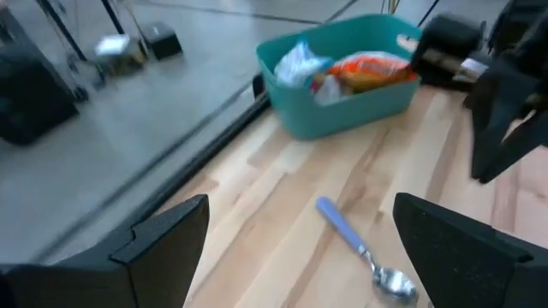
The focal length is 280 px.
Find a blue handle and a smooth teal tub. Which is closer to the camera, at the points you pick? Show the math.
Blue handle: at (326, 208), depth ≈ 37.0 cm
Smooth teal tub: at (368, 32), depth ≈ 54.6 cm
Comparison: 37.0 < 54.6
Closer to the camera: blue handle
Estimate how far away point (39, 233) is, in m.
1.514
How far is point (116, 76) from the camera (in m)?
2.754
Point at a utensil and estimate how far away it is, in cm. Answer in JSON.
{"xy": [396, 287], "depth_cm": 29.4}
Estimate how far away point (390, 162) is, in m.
0.421
